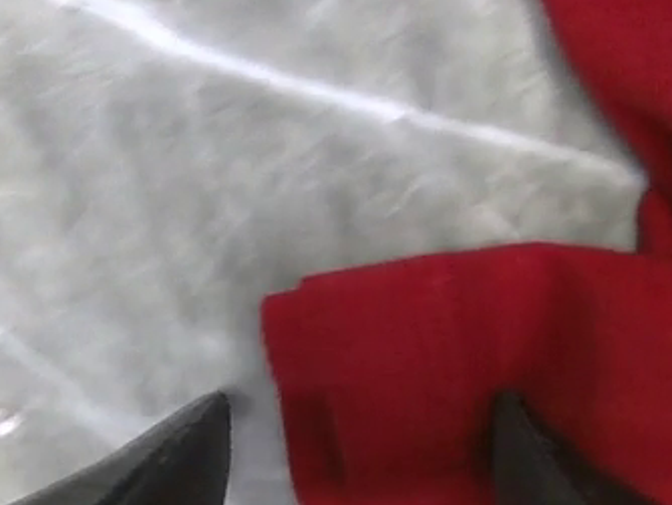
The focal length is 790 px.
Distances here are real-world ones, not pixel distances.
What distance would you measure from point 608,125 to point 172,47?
7.0cm

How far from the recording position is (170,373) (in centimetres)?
15.0

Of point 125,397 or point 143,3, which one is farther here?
point 125,397

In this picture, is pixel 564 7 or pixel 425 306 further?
pixel 425 306

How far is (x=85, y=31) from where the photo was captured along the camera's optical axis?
12.7 cm

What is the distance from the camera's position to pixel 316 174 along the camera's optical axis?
0.438ft

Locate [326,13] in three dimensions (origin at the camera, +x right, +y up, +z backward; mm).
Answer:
(-1, 36, -124)

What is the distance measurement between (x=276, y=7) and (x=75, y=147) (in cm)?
4.1

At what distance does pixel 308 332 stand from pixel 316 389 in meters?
0.011

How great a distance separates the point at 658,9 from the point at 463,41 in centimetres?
2.9

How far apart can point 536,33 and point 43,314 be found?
99mm

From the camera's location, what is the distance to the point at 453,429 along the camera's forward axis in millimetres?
145

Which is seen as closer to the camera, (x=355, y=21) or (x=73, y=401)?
(x=355, y=21)

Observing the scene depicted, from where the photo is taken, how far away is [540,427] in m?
0.122

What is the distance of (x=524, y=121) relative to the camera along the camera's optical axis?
12.8cm

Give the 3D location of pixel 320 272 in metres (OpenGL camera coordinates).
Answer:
(-0.003, -0.004, -0.140)

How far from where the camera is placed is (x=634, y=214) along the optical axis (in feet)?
0.435

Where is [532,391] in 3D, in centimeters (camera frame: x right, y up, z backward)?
(3.5, -2.5, -14.0)

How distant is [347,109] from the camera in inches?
5.09

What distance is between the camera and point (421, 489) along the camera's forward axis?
15.0 cm
